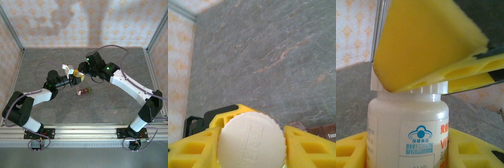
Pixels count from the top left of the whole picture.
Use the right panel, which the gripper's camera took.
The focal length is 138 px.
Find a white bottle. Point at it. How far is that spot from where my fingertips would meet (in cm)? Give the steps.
Where the fingertips would meet: pixel (406, 135), depth: about 9.4 cm
White bottle: pixel (406, 115), depth: about 6.3 cm
Forward = object depth - fingertip depth = 6.3 - 9.4 = -3.1 cm
Right of the fingertips: about 0.0 cm
Down from the fingertips: about -2.0 cm
Total distance = sqrt(forward^2 + right^2 + down^2) = sqrt((-3.1)^2 + 0.0^2 + (-2.0)^2) = 3.7 cm
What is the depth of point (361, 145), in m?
0.069
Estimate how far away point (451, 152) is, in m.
0.071
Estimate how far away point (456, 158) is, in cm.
6.5
